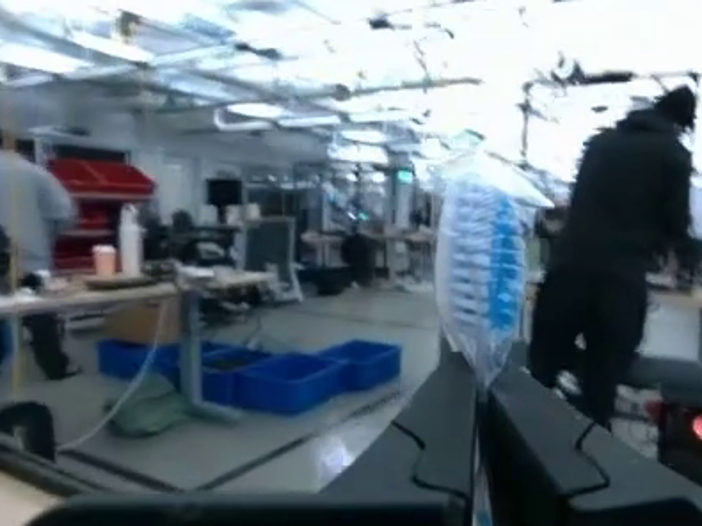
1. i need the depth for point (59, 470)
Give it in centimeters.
Approximately 62.1 centimeters.
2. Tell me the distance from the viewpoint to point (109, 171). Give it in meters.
Roughly 4.944 meters.
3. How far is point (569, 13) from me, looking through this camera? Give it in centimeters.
418.8 centimeters, roughly.
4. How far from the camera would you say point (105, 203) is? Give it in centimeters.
484.8 centimeters.
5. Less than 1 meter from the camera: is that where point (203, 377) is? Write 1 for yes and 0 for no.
0
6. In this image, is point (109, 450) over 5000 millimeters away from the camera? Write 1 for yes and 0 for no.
0
